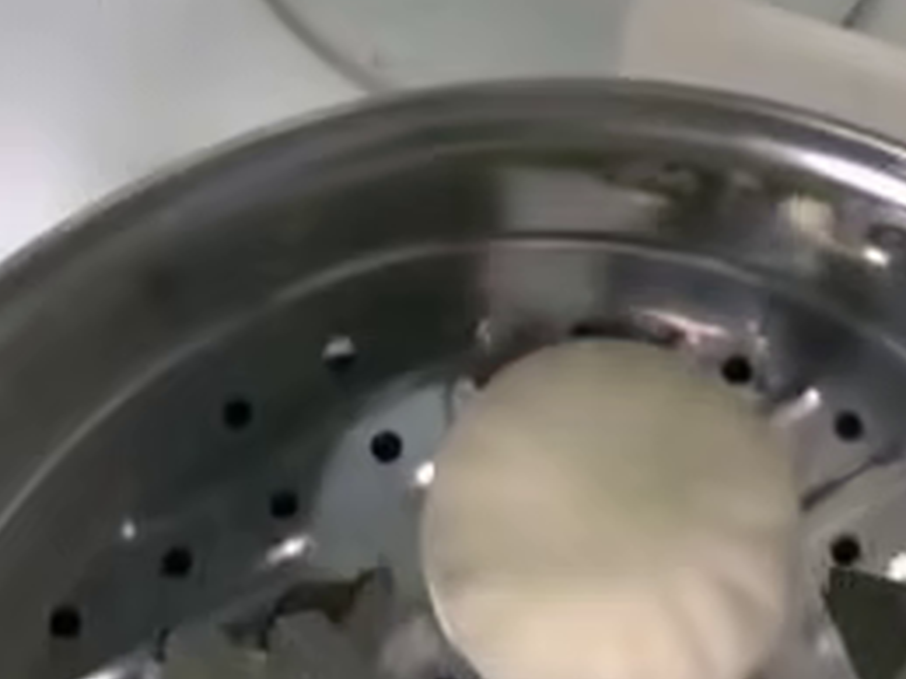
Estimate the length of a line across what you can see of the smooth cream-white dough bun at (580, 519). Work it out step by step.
Physical span ≈ 7.6 cm
Edges: (421, 519), (802, 519)
Span in the image = 802 - 421 = 381 px
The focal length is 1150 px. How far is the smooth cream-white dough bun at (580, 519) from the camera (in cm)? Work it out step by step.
Distance = focal length × physical span / span in the image = 1150 × 7.6 / 381 = 22.9 cm
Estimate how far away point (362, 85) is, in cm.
42.2
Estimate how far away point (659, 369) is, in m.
0.231
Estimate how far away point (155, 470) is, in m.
0.242
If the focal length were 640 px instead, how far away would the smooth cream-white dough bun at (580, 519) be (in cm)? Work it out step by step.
Distance = focal length × physical span / span in the image = 640 × 7.6 / 381 = 12.8 cm
